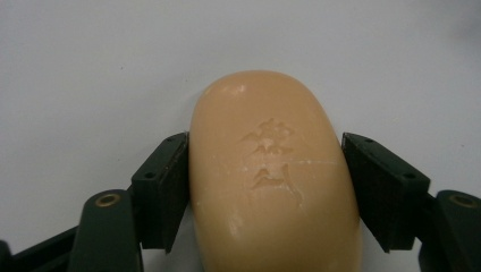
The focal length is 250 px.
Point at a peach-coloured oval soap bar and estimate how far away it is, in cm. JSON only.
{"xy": [276, 215], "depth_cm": 6.9}
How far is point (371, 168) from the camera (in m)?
0.08
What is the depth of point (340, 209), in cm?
7.4
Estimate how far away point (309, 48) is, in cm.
13.5
